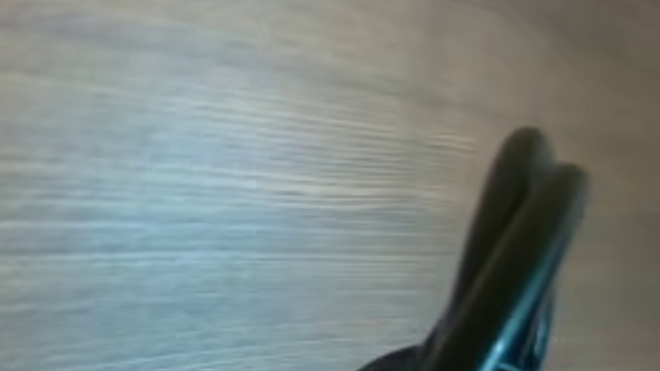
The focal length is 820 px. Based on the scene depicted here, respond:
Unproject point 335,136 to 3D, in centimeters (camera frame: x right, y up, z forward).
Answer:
(0.1, 2.0, 34.7)

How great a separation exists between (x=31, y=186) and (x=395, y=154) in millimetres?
179

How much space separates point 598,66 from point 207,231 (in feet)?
1.000

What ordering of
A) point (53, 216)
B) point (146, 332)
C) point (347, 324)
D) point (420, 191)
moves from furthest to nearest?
point (420, 191), point (347, 324), point (146, 332), point (53, 216)

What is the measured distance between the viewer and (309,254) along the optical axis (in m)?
0.344

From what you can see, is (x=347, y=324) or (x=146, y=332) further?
(x=347, y=324)

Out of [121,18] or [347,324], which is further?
[347,324]

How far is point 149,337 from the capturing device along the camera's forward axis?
0.938 ft

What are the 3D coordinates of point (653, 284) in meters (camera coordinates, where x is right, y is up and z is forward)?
(0.243, -0.076, 0.631)

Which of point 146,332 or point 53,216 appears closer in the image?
point 53,216

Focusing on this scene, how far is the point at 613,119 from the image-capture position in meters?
0.536

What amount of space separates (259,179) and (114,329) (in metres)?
0.082

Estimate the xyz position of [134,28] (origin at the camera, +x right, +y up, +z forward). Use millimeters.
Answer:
(-64, 51, 269)

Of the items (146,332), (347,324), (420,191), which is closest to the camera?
(146,332)

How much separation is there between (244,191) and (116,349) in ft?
0.255

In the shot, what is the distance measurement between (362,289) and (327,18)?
12.1 cm

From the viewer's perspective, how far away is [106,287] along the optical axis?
0.271m

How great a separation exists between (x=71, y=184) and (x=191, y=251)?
0.057 metres

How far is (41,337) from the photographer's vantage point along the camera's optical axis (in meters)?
0.254

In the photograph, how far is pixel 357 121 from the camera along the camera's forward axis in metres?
0.356

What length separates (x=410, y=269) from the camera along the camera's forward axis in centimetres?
39.9

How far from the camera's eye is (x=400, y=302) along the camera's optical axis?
396mm

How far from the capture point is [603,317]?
0.577 metres
